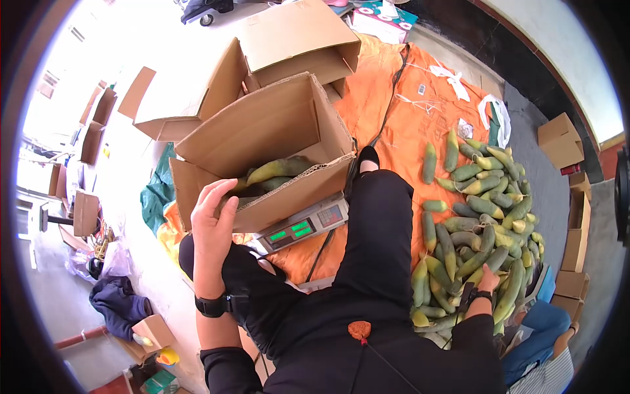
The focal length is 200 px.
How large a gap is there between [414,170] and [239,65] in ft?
2.665

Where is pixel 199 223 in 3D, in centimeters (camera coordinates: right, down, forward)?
(-16.8, 3.6, 23.2)

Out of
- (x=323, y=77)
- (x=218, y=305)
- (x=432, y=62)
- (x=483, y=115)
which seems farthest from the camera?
(x=432, y=62)

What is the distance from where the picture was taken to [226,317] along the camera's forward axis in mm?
260

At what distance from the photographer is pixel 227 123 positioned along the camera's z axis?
0.363 m

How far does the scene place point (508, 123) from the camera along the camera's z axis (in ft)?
2.581

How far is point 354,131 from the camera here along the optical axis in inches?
31.76

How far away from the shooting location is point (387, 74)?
83.8 cm

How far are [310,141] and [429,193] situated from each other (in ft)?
1.772

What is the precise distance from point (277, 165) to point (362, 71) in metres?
0.702

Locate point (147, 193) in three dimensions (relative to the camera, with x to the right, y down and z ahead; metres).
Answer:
(-0.903, -0.016, 0.732)

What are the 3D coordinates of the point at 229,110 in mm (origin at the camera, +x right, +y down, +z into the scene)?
(-188, -171, 343)

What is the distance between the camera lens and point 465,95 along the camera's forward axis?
835 mm

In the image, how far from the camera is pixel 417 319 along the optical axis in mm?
572

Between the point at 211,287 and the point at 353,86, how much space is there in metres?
0.920

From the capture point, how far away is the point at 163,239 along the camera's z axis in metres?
0.771

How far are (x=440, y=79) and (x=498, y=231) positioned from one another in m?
0.855

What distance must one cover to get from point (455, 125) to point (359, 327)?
100.2 centimetres

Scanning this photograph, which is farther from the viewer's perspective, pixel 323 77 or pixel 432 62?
pixel 432 62

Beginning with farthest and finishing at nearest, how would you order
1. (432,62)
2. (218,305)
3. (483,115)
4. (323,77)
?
(432,62) → (483,115) → (323,77) → (218,305)

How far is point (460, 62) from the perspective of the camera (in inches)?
36.74

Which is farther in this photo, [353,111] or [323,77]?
[353,111]
